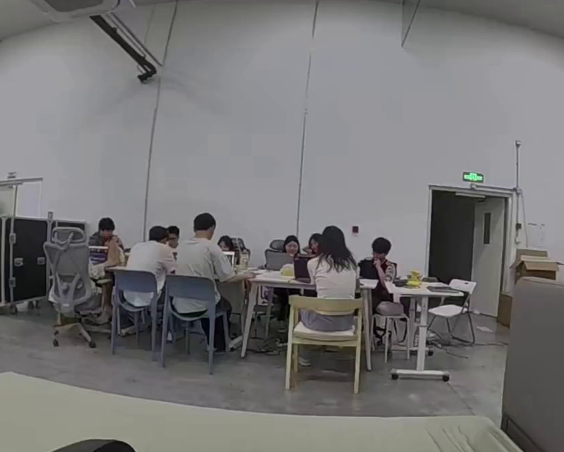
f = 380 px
[request] How far does the spot at (268, 426) sit from the spot at (199, 378) in feet?
[reply] 6.4
[request] Please give distance of the spot at (278, 281) from the spot at (421, 55). I need it in feet.
[reply] 16.1
[request] Please estimate how far the spot at (165, 371) lies from the spot at (216, 392). I need it in feet.
[reply] 2.1
[request] Report the depth difference of the spot at (421, 55) with respect to the spot at (216, 392). I need it in feet.
[reply] 11.0
